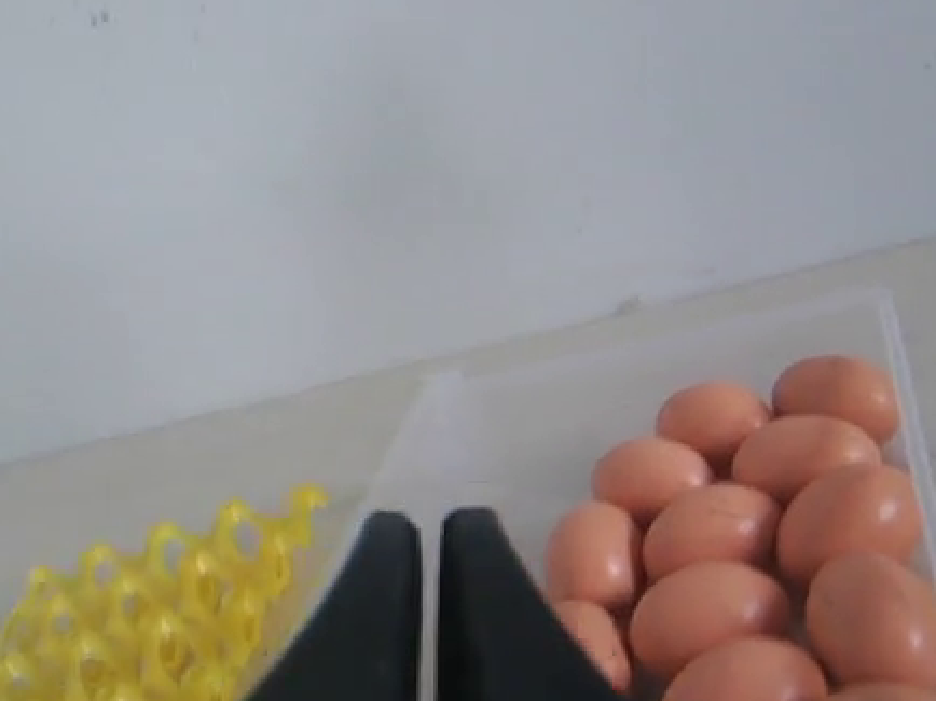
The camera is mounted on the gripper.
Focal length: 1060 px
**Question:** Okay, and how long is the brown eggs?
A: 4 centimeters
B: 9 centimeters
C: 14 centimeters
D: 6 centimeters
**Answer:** D: 6 centimeters

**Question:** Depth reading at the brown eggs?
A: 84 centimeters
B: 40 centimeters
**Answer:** B: 40 centimeters

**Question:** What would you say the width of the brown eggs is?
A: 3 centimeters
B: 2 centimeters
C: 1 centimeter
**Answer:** A: 3 centimeters

